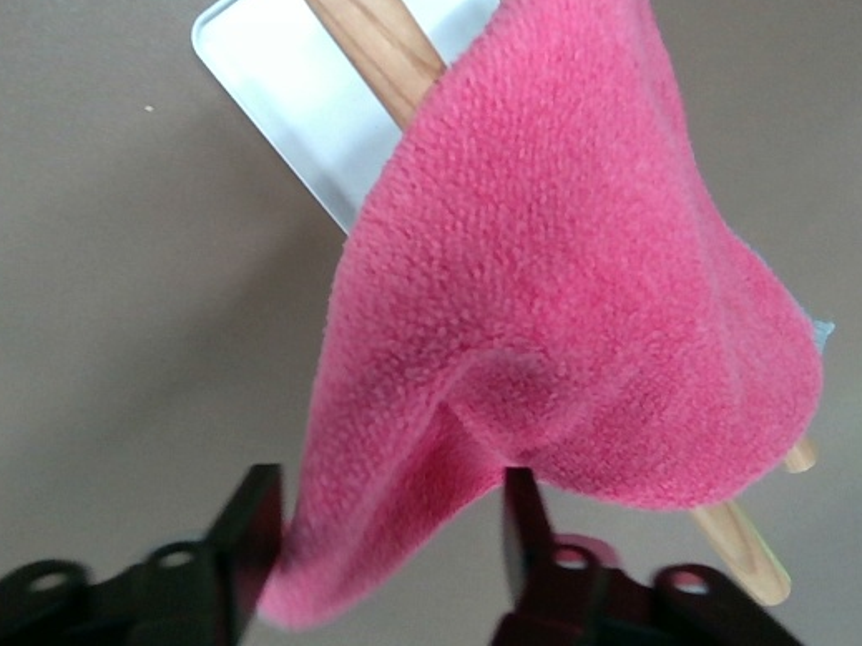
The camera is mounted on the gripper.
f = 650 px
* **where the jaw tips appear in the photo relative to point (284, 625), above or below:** above
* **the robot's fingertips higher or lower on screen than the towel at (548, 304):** lower
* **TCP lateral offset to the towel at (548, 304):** right: 3 cm
